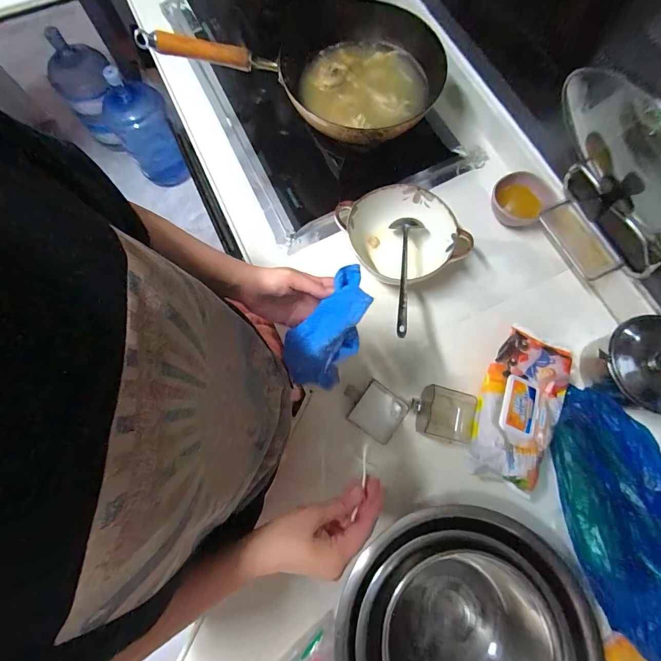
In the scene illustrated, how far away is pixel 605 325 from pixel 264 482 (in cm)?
66.4

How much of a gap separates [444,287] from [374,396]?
10.34 inches

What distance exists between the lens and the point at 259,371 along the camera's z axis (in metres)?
0.433

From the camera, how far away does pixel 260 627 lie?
524mm

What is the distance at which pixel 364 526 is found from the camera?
35.1 cm

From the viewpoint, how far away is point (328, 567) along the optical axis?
1.067 ft

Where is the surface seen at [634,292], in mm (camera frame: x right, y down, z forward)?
(542, -67, 607)

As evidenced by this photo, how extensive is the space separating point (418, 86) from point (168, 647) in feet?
3.447

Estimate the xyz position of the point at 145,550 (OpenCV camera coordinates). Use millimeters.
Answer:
(-122, 145, 225)

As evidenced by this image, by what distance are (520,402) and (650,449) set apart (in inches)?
7.22

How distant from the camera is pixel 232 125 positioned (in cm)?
80.0

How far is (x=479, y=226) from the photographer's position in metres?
0.690

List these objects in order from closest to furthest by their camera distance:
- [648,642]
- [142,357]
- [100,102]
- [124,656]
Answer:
[142,357]
[124,656]
[648,642]
[100,102]

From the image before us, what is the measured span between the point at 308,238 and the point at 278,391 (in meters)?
0.376

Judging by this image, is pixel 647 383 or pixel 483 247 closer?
pixel 647 383

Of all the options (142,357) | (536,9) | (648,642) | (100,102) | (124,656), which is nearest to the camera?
(142,357)

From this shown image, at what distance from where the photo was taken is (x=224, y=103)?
2.622 feet

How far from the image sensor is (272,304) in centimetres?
46.8

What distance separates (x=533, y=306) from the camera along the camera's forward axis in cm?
66.3

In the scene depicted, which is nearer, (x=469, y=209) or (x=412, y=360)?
(x=412, y=360)

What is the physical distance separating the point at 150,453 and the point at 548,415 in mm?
593

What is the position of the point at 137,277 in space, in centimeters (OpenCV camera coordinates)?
(-14.3, -3.9, 25.2)
